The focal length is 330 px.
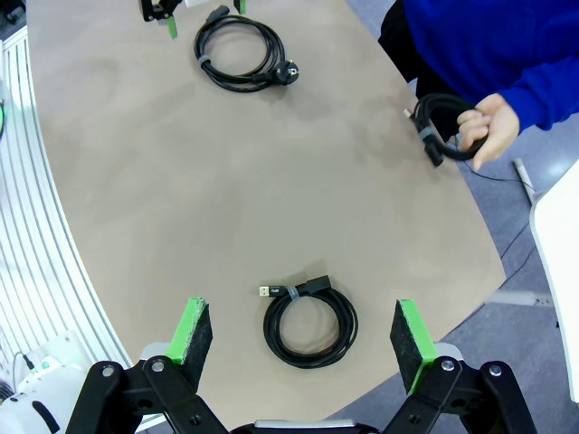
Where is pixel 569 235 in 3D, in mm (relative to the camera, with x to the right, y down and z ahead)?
(647, 25, 563)

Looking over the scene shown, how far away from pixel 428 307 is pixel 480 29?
0.513m

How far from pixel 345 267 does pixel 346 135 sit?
0.200 meters

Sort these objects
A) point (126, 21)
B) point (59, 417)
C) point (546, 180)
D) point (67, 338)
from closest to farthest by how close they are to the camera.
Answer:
point (59, 417) → point (126, 21) → point (67, 338) → point (546, 180)

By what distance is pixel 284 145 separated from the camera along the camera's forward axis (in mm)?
469

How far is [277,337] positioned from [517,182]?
72.18 inches

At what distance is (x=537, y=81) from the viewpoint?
384mm

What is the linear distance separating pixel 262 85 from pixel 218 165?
14.6cm

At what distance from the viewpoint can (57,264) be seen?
1.722ft

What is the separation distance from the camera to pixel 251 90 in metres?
0.469

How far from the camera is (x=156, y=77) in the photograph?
45.4 cm

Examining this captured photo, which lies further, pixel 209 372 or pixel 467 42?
pixel 467 42

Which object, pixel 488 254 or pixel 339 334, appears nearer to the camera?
pixel 339 334

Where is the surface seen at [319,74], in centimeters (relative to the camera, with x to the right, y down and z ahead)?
(4.7, -24.4, 49.4)

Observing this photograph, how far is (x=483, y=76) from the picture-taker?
538mm

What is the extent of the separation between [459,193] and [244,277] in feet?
1.234

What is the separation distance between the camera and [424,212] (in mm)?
490

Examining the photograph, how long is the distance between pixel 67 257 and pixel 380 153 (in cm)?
60.1

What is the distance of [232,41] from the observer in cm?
48.0

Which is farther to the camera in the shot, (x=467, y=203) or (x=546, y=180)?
(x=546, y=180)

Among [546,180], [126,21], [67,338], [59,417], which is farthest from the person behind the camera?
[546,180]

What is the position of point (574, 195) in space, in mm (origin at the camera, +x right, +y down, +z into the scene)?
(690, -71, 581)

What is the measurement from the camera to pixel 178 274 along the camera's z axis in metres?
0.424
